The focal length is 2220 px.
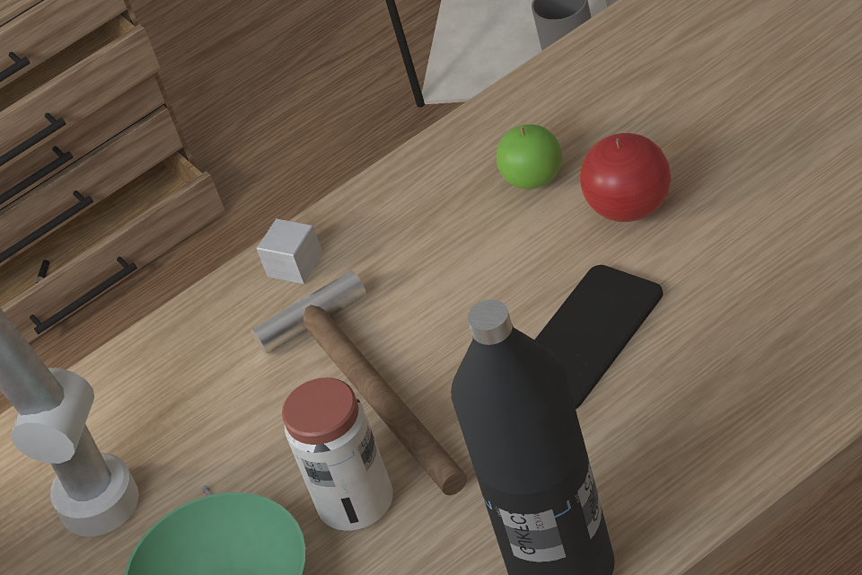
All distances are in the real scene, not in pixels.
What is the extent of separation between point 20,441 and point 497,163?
540 mm

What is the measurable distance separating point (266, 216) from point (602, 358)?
4.458 feet

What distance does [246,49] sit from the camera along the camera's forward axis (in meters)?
3.530

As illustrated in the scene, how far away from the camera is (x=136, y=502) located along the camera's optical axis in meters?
1.967

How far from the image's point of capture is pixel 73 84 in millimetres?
3022

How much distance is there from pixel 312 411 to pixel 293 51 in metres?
1.748

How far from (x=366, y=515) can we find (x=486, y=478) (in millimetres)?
217

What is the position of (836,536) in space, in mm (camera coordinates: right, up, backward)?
(484, -298, -2651)

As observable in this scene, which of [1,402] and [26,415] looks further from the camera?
[1,402]

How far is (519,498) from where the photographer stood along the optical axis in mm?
1693

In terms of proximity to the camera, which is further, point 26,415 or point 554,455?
point 26,415

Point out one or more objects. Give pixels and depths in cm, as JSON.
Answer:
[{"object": "jar", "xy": [337, 454], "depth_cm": 182.2}, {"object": "hammer", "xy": [360, 372], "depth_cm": 199.0}]

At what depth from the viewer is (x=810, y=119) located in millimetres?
2122

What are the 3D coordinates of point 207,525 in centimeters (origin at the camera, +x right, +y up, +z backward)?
(-19.2, -20.4, -190.6)

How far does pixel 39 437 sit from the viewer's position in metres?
1.868

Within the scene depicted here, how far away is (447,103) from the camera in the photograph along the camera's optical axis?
3337 millimetres

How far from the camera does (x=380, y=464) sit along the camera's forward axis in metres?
1.876

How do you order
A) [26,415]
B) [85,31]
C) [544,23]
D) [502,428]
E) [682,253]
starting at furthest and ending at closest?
[544,23]
[85,31]
[682,253]
[26,415]
[502,428]
